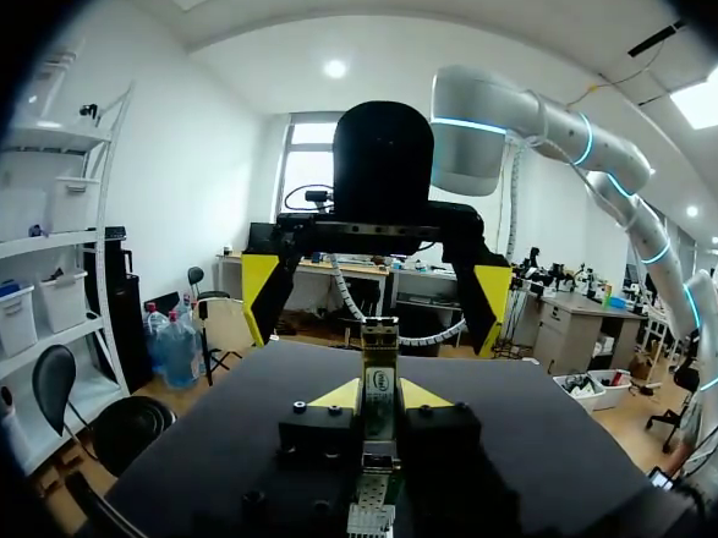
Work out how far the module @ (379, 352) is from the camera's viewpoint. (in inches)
3.8
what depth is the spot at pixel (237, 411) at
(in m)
0.311
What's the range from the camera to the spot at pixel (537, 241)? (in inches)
98.1
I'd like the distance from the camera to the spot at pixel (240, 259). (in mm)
2433
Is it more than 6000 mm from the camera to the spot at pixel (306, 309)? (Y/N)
N
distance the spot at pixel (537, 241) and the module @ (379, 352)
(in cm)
319.5
